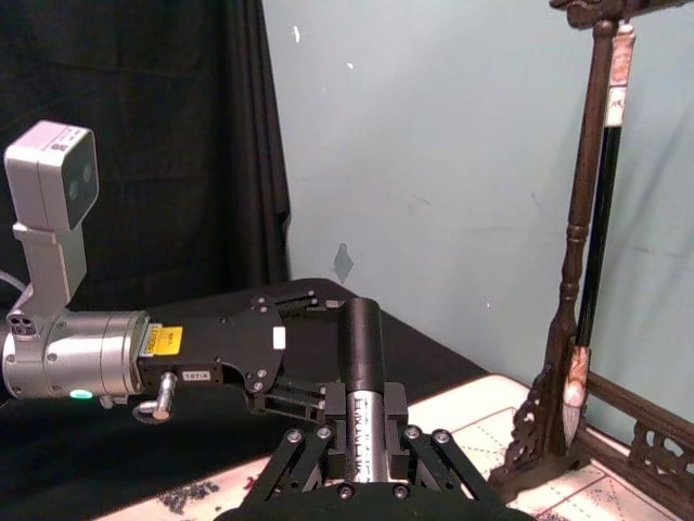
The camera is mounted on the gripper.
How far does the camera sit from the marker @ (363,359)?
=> 16.2 cm.
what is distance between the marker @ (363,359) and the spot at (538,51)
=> 36.6 cm.
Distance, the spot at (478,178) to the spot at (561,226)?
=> 11.0 cm.
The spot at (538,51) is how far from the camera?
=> 38.9 cm.
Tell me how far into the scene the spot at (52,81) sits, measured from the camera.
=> 69.6 cm.
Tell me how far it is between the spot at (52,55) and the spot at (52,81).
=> 4.0 cm.
